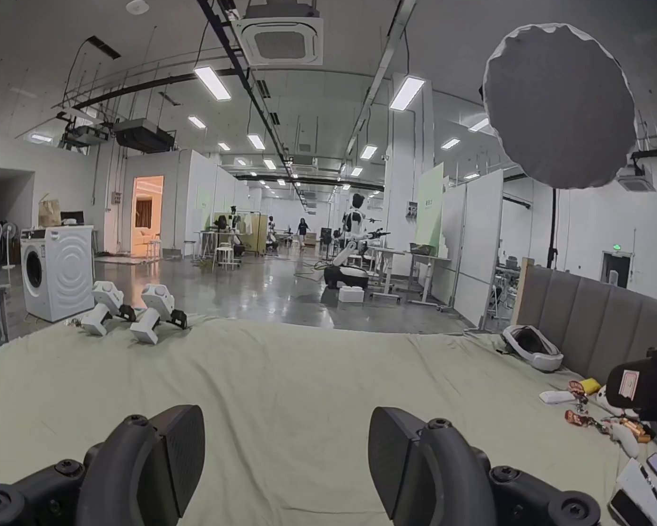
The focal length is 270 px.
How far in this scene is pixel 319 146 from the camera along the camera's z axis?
306.35 inches

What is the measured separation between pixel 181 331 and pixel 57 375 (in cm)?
46.3

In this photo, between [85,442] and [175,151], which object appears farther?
[175,151]

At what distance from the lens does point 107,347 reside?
57.8cm

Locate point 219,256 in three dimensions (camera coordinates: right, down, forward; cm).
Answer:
(-244.5, -18.4, 571.3)

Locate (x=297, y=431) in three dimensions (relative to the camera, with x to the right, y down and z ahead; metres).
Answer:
(-0.049, 0.307, 0.422)

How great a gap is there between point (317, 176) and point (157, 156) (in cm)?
460.9

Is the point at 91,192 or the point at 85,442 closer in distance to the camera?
the point at 85,442

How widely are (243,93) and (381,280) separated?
545.5cm

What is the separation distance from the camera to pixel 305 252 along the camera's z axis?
22.351 ft

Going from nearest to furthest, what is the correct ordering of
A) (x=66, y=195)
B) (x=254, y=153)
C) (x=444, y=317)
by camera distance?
(x=444, y=317)
(x=66, y=195)
(x=254, y=153)

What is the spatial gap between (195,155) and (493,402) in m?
7.80

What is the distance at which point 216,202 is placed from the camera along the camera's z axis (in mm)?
7149

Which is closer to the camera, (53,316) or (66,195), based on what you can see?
(53,316)

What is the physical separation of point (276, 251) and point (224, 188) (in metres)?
2.50

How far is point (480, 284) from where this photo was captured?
9.292 ft

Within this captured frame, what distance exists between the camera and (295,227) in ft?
23.57

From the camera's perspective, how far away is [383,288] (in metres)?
4.46

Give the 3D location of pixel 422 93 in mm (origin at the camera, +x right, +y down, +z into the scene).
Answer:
(2457, -4250, 5747)

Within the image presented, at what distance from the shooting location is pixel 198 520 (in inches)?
7.75

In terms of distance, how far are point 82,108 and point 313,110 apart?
601.8cm

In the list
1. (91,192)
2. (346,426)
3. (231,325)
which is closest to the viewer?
(346,426)

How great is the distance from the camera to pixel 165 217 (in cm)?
626.8
